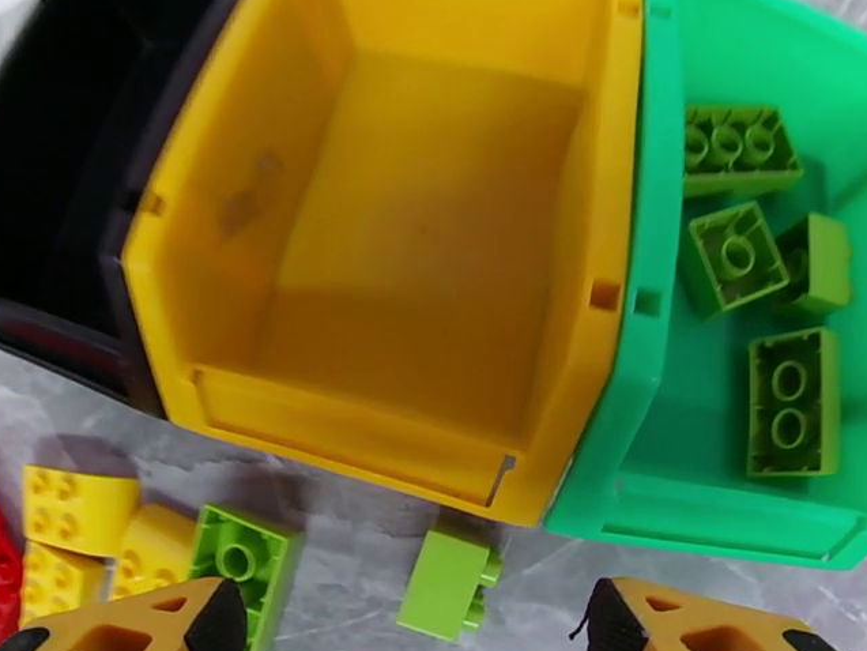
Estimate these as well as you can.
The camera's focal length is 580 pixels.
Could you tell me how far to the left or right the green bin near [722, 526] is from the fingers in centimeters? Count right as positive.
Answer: +8.8
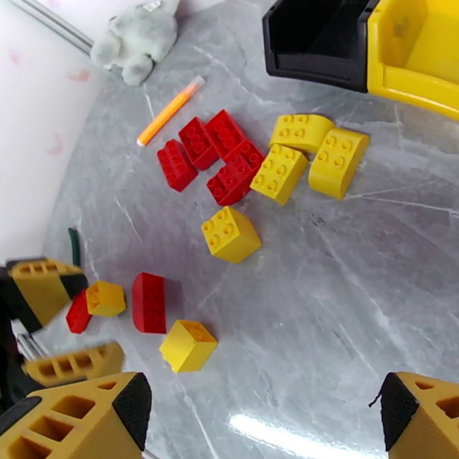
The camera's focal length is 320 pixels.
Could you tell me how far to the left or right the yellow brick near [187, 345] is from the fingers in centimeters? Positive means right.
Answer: -6.7
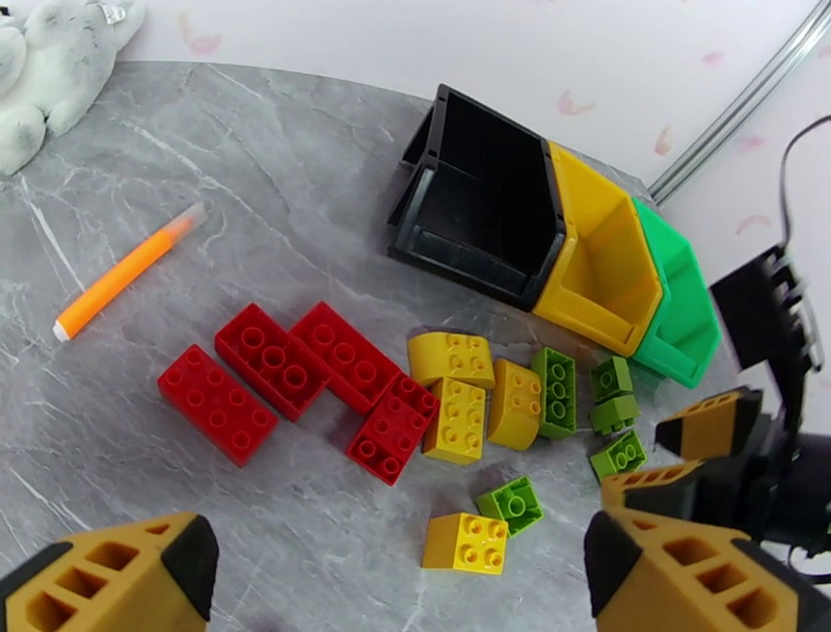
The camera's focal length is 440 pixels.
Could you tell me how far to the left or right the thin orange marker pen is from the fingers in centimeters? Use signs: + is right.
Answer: -17.2
